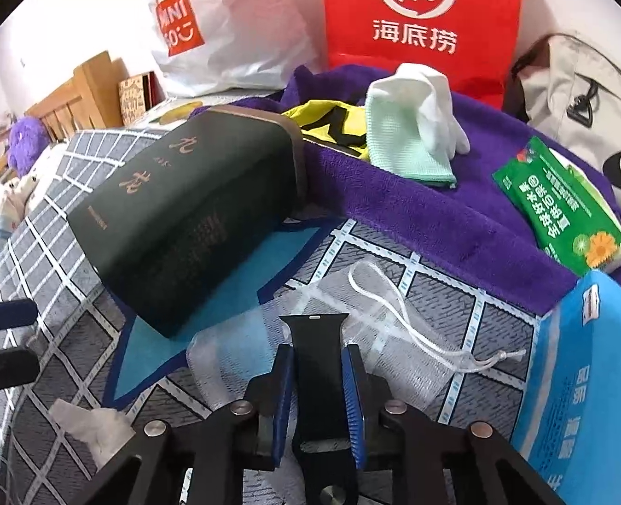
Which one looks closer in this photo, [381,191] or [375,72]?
[381,191]

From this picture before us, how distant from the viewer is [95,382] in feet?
0.37

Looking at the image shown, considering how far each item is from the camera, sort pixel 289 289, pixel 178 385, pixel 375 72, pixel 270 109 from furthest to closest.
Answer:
pixel 375 72 → pixel 270 109 → pixel 289 289 → pixel 178 385

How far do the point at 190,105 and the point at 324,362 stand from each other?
38.0cm

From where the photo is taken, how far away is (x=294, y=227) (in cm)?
16.9

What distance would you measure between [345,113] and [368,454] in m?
0.23

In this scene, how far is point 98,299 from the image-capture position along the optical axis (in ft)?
0.48

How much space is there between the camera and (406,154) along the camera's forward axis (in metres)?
0.17

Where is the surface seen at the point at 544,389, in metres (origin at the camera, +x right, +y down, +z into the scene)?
(0.103, 0.057, 0.081)

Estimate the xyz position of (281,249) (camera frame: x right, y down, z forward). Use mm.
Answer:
(-16, -2, 159)

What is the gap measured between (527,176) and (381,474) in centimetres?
21.0

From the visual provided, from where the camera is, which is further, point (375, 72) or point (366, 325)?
point (375, 72)

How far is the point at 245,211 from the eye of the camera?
0.445ft

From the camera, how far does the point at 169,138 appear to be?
0.456 feet

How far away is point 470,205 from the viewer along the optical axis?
0.17 m

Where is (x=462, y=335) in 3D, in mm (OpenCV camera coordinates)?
(76, 39, 121)

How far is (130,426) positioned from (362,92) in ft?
1.19

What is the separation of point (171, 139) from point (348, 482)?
18.9 cm

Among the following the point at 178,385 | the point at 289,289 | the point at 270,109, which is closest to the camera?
the point at 178,385

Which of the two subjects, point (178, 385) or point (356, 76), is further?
point (356, 76)

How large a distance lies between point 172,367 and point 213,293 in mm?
45

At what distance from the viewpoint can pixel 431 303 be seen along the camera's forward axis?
133 millimetres

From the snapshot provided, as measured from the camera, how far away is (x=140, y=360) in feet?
0.40
